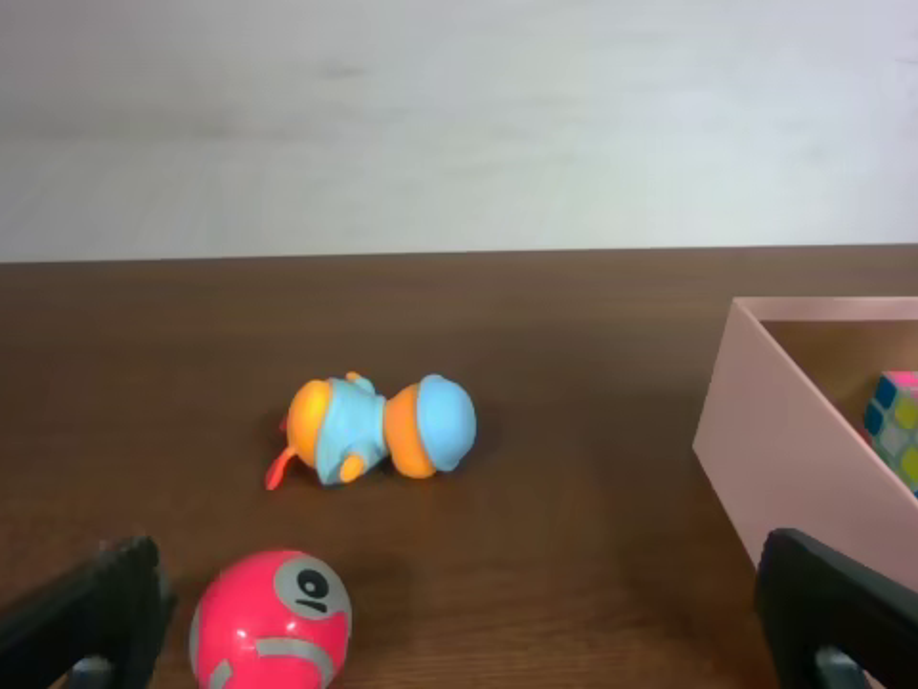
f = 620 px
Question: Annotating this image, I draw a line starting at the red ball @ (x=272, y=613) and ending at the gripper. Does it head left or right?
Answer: right

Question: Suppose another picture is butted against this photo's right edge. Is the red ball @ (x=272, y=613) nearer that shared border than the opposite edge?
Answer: no

